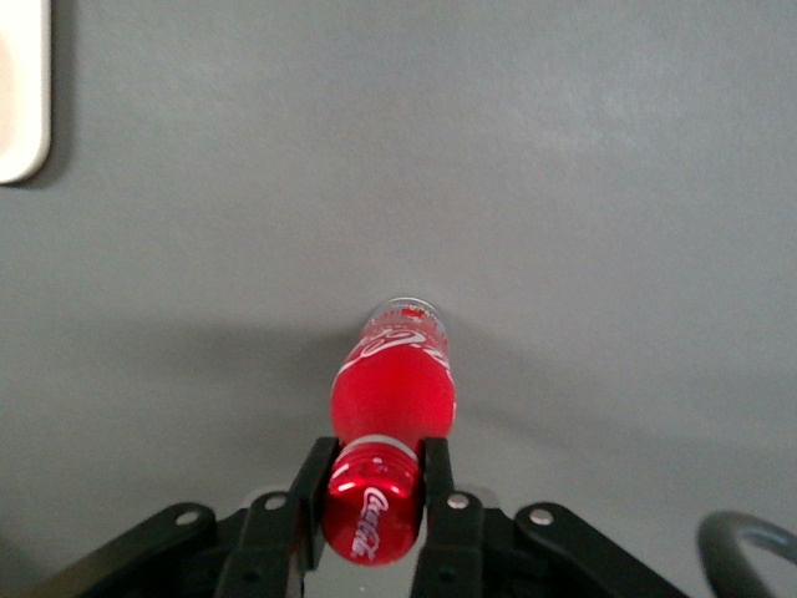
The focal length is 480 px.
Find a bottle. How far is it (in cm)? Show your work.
Pixel: (394, 398)
Edges: (334, 427), (446, 435)
Span in pixels = sqrt((446 - 334)^2 + (435 - 427)^2) = 112 px
Physical span ≈ 3.9 cm
Depth = focal length * physical span / span in pixels = 480 * 3.9 / 112 = 16.7 cm
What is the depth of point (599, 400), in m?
0.302
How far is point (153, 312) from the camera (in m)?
0.313
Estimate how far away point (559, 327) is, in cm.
29.6
